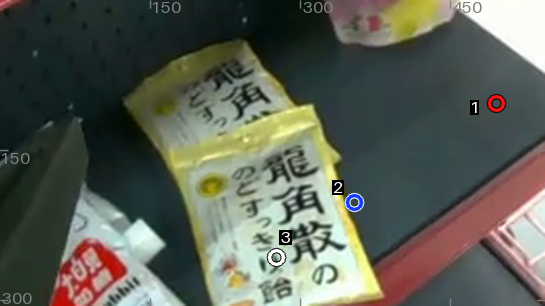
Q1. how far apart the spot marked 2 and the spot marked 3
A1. roughly 9.0 centimeters

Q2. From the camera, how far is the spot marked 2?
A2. It's roughly 57.5 centimeters from the lens.

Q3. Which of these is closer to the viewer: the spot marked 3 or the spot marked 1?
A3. That's the spot marked 3.

